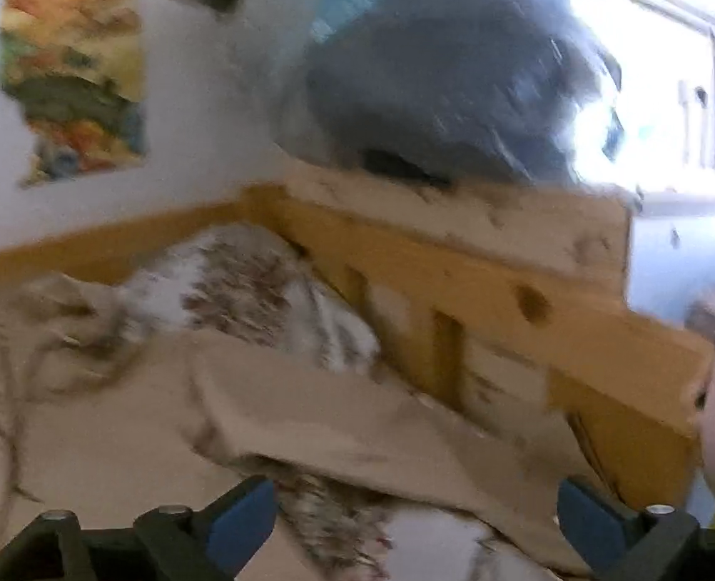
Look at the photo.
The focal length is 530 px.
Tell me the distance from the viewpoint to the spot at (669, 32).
Approximately 97.1 cm
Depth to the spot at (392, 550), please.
Approximately 26.7 cm
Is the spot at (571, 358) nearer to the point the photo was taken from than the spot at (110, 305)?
Yes
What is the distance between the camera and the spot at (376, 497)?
Approximately 30.6 cm
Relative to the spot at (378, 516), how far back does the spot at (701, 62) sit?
Approximately 73.8 cm
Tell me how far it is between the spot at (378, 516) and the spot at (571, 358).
Approximately 15.0 cm
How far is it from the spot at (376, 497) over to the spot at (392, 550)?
Approximately 4.3 cm
